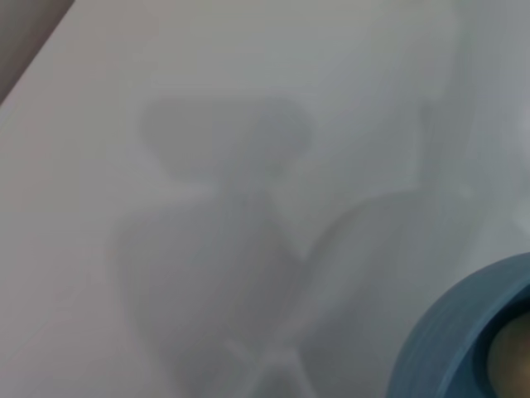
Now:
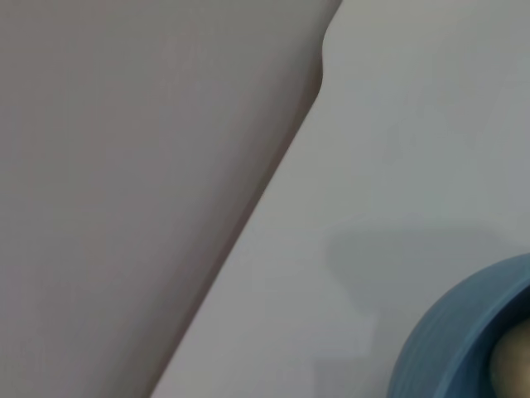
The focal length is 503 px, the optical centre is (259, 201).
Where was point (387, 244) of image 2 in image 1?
[179, 106]
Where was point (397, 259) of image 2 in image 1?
[186, 122]
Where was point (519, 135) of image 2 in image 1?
[310, 16]
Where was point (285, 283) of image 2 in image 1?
[72, 136]
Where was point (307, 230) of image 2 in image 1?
[101, 83]
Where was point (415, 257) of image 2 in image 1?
[203, 121]
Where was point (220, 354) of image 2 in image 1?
out of view
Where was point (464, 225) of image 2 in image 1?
[250, 96]
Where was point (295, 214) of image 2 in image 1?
[88, 65]
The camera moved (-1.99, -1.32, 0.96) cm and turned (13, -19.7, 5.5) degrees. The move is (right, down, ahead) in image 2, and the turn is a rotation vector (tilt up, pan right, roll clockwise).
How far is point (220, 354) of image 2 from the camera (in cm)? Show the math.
In image 1: out of view, so can't triangulate
Depth: about 34.9 cm
